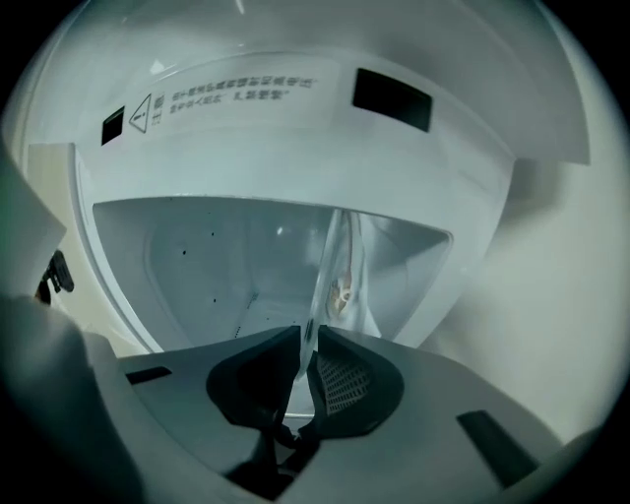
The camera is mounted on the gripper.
Question: Taking depth into account, what's the distance between the surface at [290, 193] and the surface at [422, 330]?
Answer: ~0.091 m.

Question: distance camera the surface at [422, 330]
Answer: ~0.064 m.

Question: Camera-to-surface at [290, 193] range?
Answer: ~0.036 m.

Question: does the surface at [422, 323] sit further than 0.03 m away from the lens
Answer yes or no.
Answer: Yes.

Question: does the surface at [410, 334] sit further than 0.13 m away from the lens
Answer yes or no.
Answer: No.

Question: The surface at [270, 348] is how far from the camera?
Answer: ~0.056 m.

Question: I'm checking: the surface at [337, 335] further than 0.05 m from the camera? Answer yes or no.
Answer: Yes.

Question: Not the pixel distance, the real one: how far is the surface at [251, 339] from the surface at [422, 323]?
Answer: ~0.085 m.

